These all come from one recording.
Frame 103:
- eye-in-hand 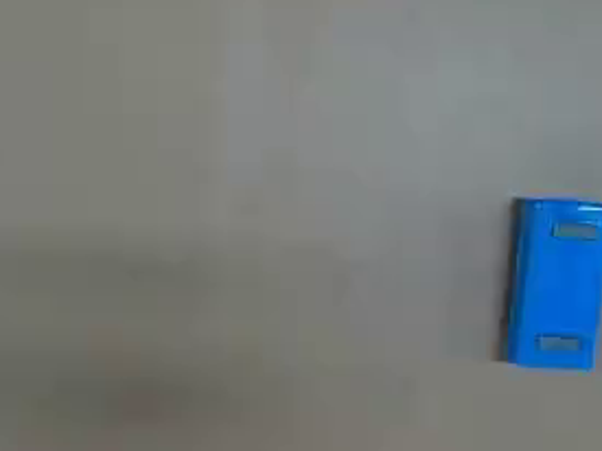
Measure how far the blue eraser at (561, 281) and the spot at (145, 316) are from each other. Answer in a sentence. As the crow flies, the blue eraser at (561, 281) to the spot at (145, 316) is 0.275 m.
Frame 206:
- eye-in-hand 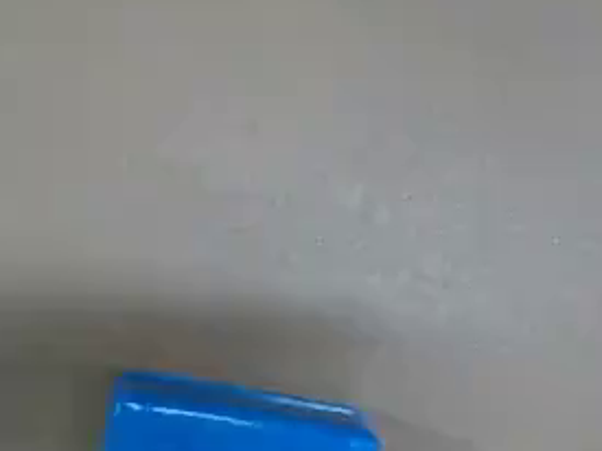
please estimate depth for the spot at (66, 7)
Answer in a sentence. The spot at (66, 7) is at a depth of 0.195 m.
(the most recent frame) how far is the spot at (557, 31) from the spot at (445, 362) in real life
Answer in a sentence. The spot at (445, 362) and the spot at (557, 31) are 0.081 m apart.
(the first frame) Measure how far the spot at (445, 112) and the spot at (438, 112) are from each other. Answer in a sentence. The spot at (445, 112) and the spot at (438, 112) sit about 0.004 m from each other.
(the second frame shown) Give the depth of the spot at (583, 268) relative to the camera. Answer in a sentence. The distance from the camera to the spot at (583, 268) is 0.198 m.
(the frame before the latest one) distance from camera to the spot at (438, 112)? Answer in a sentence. The camera is separated from the spot at (438, 112) by 0.571 m.
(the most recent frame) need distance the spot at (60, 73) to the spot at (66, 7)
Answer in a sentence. The direct distance between the spot at (60, 73) and the spot at (66, 7) works out to 0.015 m.
